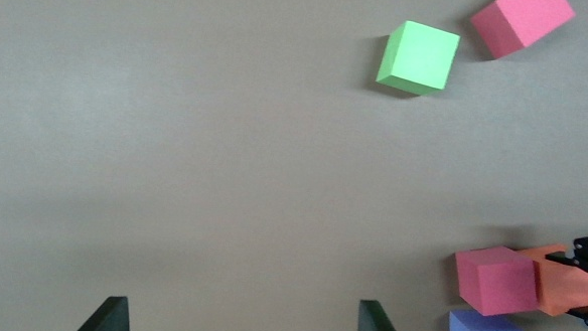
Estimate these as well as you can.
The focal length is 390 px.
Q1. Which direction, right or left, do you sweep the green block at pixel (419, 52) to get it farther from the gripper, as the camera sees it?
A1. right

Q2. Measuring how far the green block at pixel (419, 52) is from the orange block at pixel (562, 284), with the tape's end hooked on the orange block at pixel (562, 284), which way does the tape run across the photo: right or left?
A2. left

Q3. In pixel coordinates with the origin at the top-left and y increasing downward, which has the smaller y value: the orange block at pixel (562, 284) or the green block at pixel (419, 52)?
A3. the green block

